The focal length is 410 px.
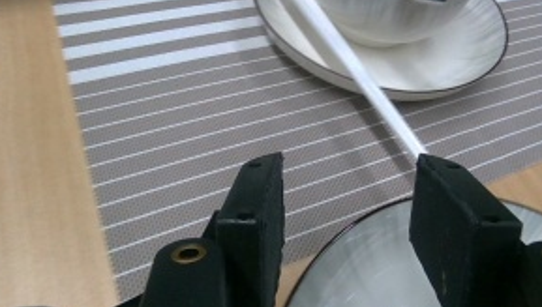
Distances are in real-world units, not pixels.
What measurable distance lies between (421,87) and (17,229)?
23.9 centimetres

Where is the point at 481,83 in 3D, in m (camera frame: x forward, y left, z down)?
(0.285, -0.153, -0.051)

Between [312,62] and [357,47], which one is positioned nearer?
[312,62]

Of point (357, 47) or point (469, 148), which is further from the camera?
point (357, 47)

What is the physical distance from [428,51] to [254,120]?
5.55 inches

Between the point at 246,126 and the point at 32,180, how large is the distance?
11.3cm

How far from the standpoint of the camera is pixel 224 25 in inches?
11.76

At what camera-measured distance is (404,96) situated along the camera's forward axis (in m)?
0.234

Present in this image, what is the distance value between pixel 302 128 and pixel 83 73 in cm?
13.7

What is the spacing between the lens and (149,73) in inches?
10.39

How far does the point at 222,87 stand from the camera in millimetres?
262

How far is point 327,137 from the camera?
24.4cm

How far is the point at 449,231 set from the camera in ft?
0.262

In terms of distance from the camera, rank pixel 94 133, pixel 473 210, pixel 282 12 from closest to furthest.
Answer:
1. pixel 473 210
2. pixel 94 133
3. pixel 282 12

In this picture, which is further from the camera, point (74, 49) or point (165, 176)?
point (74, 49)

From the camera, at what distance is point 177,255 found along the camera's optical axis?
0.070 metres

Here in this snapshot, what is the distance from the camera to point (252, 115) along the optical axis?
0.820 feet

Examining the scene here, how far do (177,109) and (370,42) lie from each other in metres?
0.132

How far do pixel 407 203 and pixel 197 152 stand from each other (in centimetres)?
11.7

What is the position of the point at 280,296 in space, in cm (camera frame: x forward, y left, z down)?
(18.5, -0.5, 6.6)

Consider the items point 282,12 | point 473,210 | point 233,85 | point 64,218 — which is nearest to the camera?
point 473,210

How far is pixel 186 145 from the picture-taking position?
23.3cm

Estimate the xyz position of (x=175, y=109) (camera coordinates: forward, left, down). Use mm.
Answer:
(248, 56, -26)
